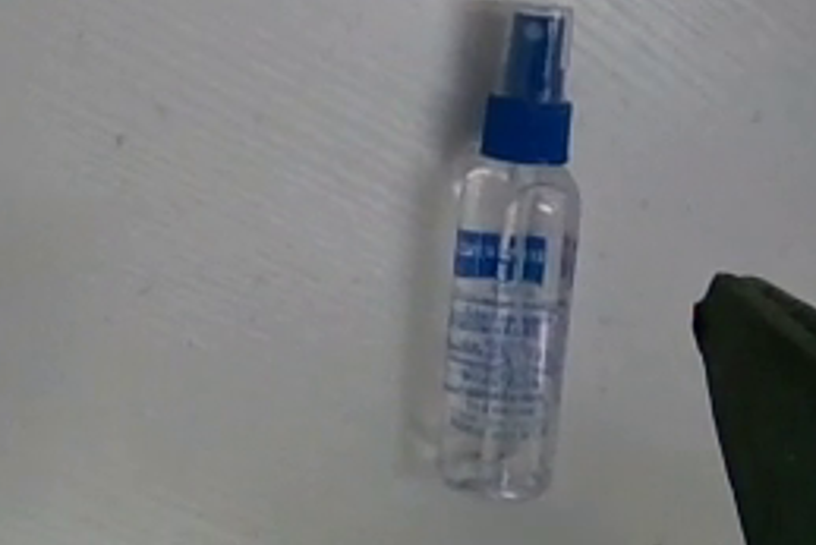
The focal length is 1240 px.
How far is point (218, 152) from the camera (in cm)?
31.1
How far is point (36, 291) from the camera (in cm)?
30.3
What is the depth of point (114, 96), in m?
0.300
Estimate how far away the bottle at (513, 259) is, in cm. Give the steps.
True size ≈ 12.9 cm
Opposite edges: (495, 495), (534, 9)
Size in the image = √((534 − 495)² + (495 − 9)²) = 488 px
Depth = focal length × true size / size in the image = 1240 × 12.9 / 488 = 32.8 cm
